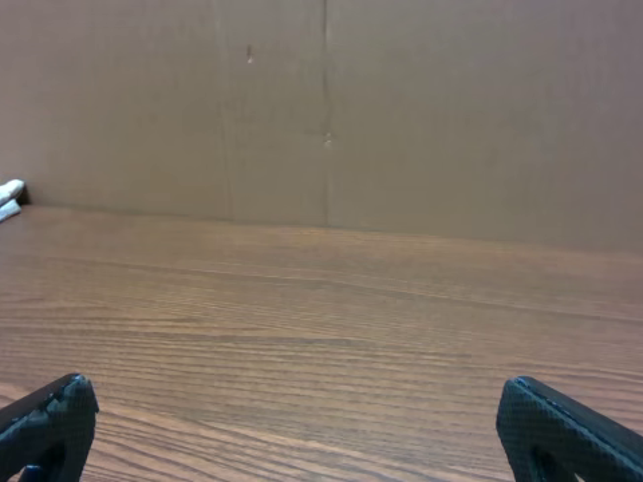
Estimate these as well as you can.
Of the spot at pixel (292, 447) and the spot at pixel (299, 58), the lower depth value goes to the spot at pixel (292, 447).
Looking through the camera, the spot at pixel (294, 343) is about 40.4 centimeters away.
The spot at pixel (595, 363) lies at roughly 38.6 centimeters from the camera.
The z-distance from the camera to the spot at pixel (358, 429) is 31.7 centimeters.
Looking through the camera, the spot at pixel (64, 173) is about 70.1 centimeters away.
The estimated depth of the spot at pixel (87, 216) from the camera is 69.4 centimeters.
